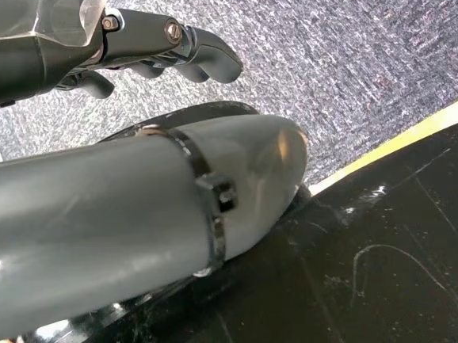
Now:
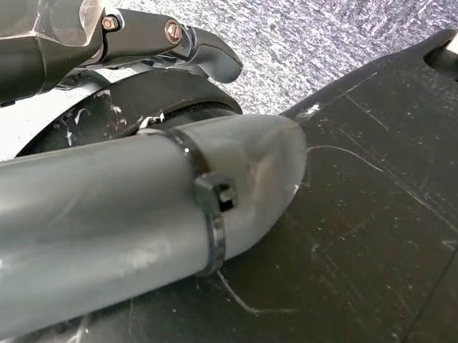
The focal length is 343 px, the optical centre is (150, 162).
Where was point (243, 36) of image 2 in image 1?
[281, 24]
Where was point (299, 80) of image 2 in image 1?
[328, 82]
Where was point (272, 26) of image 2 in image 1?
[314, 19]
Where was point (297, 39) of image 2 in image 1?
[337, 38]
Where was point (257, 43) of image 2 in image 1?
[293, 34]
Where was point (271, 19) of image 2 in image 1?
[315, 11]
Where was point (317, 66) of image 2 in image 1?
[350, 72]
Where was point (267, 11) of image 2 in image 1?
[313, 1]
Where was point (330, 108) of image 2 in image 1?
[397, 192]
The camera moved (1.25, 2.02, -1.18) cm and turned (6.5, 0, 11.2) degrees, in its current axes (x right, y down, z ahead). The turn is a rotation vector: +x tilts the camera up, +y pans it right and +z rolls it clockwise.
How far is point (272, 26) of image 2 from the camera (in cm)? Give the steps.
Match in image 1: (314, 19)
Lens distortion: small
Corrected for the turn = (314, 19) rotated by (-6.5, 0, -11.2) degrees = (281, 35)
Disparity in x = 281 - 272 = 9 px, too small to triangulate
Estimated depth ≈ 61.6 cm
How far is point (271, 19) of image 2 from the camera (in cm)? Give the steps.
Match in image 1: (315, 11)
Lens distortion: small
Corrected for the turn = (315, 11) rotated by (-6.5, 0, -11.2) degrees = (280, 28)
Disparity in x = 280 - 271 = 9 px, too small to triangulate
Estimated depth ≈ 61.6 cm
